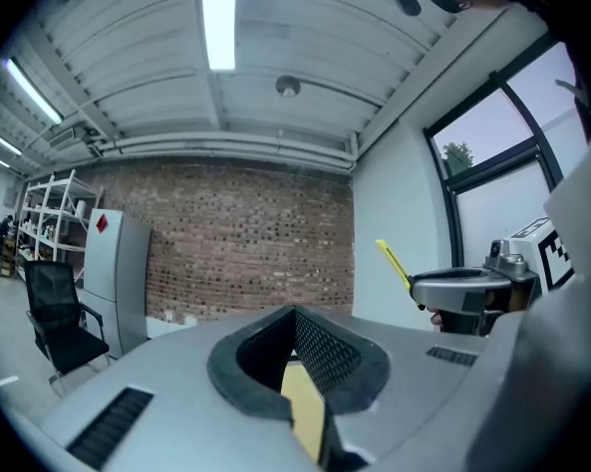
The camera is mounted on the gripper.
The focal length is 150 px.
Input: please estimate depth for the spot at pixel [410, 191]
[m] Tell me briefly.
Output: That's 1.11 metres.
Input: Where along the depth axis is the spot at pixel [216, 307], counting from the camera in m? Tell me briefly.
Output: The depth is 1.48 metres.
Input: Compute the depth difference, the spot at pixel [362, 310] minus the spot at pixel [391, 105]. [m] Tell me briefly.
Output: 0.58 metres behind.
